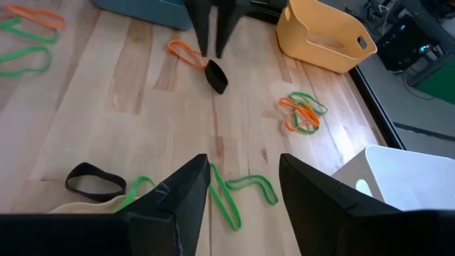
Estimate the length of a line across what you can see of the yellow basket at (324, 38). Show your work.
Physical size ≈ 21.2 cm
Opposite edges: (279, 20), (374, 52)
Size in the image = √((374 − 279)² + (52 − 20)²) = 100 px
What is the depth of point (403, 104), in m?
2.400
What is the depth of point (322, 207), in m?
0.070
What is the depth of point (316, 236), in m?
0.074
